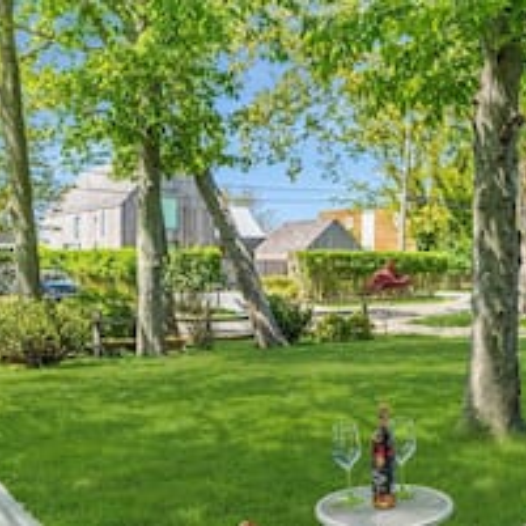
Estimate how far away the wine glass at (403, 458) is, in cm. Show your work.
Edges: (400, 417), (404, 495)
Actual size ~ 25.6 cm
Size in the image = sqrt((404 - 400)**2 + (495 - 417)**2) = 78 px
Focal length ~ 860 px
Depth = focal length * actual size / size in the image = 860 * 25.6 / 78 = 282.3 cm
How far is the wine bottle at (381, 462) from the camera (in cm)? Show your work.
Edges: (383, 404), (383, 509)
Actual size ~ 32.1 cm
Size in the image = 509 - 404 = 105 px
Depth = focal length * actual size / size in the image = 860 * 32.1 / 105 = 262.9 cm
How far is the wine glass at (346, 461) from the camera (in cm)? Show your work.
Edges: (349, 419), (346, 500)
Actual size ~ 26.1 cm
Size in the image = sqrt((349 - 346)**2 + (500 - 419)**2) = 81 px
Depth = focal length * actual size / size in the image = 860 * 26.1 / 81 = 277.1 cm
